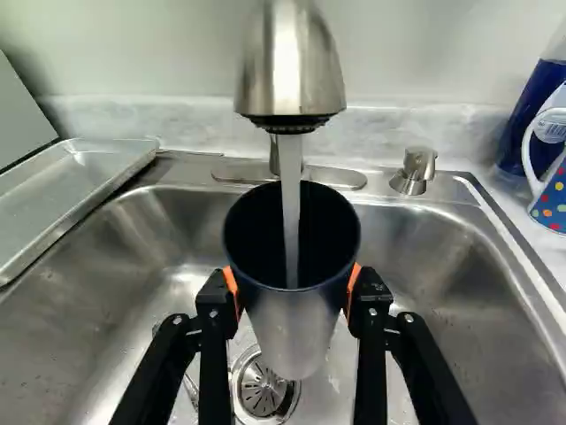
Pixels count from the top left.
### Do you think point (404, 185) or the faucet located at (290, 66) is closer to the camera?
the faucet located at (290, 66)

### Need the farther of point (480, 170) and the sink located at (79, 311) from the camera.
point (480, 170)

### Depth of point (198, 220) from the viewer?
38.1 cm

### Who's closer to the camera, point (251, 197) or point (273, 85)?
point (273, 85)

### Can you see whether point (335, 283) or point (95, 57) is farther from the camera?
point (95, 57)

